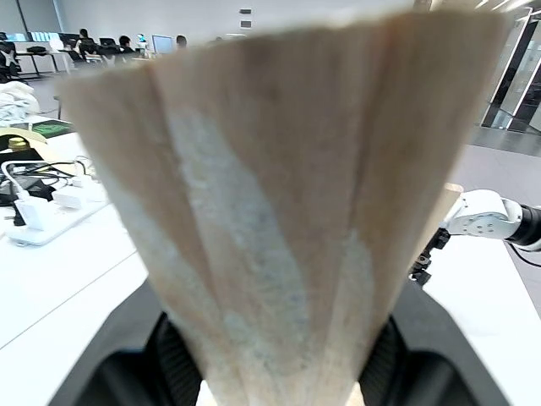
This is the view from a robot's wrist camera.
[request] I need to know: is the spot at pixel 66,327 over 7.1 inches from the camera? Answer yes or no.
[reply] yes
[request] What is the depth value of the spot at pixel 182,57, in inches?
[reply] about 1.3 inches
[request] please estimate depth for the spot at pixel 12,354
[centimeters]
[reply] about 31.1 centimeters
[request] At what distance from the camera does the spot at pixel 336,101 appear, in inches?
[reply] about 1.4 inches
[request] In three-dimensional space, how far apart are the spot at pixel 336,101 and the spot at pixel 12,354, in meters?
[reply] about 0.473 meters
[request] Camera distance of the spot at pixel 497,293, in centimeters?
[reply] about 44.1 centimeters
